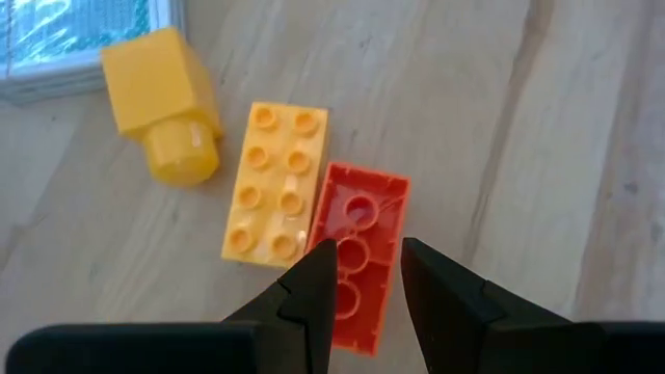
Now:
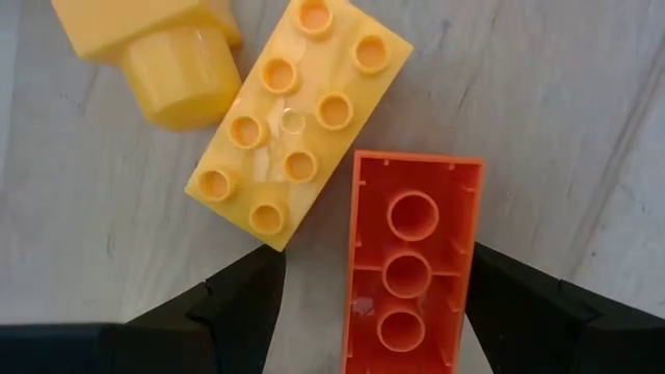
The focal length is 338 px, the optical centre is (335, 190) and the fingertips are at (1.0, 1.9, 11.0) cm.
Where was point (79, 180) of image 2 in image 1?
[87, 221]
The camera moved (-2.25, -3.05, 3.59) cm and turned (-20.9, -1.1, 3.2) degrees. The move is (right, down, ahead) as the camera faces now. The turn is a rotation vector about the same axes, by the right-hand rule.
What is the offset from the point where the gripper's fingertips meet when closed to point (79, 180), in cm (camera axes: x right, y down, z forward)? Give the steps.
In image 1: (87, 221)
Lens distortion: small
With the camera's turn undone = (87, 221) rotated by (20.9, 1.1, -3.2) degrees = (89, 110)
Parallax in y = 110 - 180 = -70 px
Pixels from centre = 110 - 190 = -80 px
Depth = (focal length * move down - pixels from centre * move ahead) / parallax = (338 * (-3.05) - (-80) * 3.59) / (-70) = (-1030.9 - (-287.2)) / (-70) = -743.7 / (-70) = 10.6 cm
Right of the camera = (x - centre x) * depth / focal length = (79 - 335) * 10.6 / 338 = -8.0 cm
Down from the camera = (y - centre y) * depth / focal length = (180 - 190) * 10.6 / 338 = -0.3 cm
From the fingertips = (right, down, depth) - fingertips = (-8.0, -0.3, 10.6) - (1.0, 1.9, 11.0) = (-9.0, -2.2, -0.4) cm
Would closing now pinch that exact spot? no
